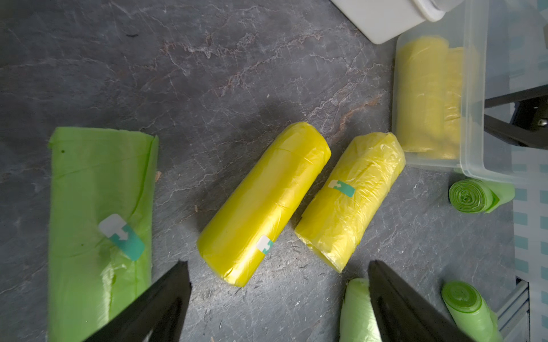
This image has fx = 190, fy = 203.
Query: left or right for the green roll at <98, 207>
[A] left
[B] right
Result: [A]
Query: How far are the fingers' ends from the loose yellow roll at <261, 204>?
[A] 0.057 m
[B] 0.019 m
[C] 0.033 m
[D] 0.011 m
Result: [A]
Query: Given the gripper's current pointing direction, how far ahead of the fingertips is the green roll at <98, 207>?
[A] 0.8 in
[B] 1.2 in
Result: [A]
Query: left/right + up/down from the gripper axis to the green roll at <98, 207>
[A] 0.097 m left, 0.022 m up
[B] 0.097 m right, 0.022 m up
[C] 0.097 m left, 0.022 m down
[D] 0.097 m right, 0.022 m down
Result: [A]
